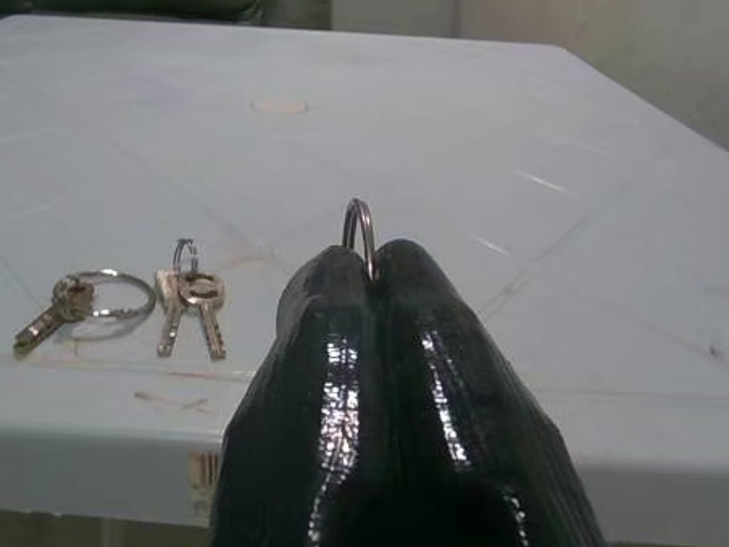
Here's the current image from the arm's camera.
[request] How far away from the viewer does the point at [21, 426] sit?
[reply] around 21.1 cm
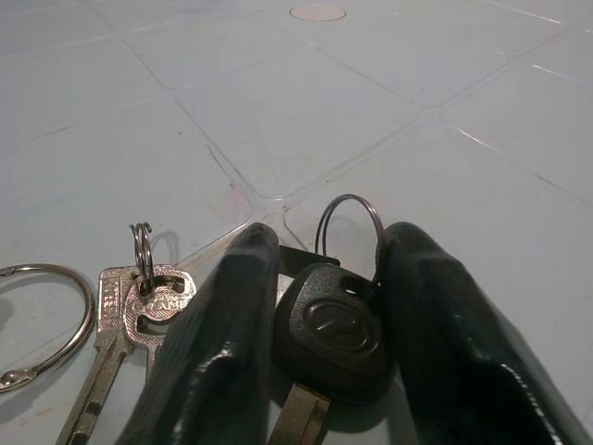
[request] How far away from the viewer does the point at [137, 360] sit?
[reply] around 9.2 cm
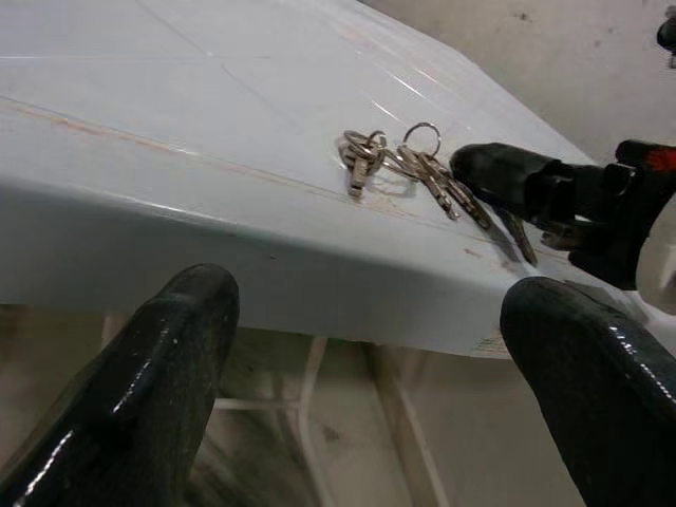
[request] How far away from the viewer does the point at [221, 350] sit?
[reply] around 8.8 cm
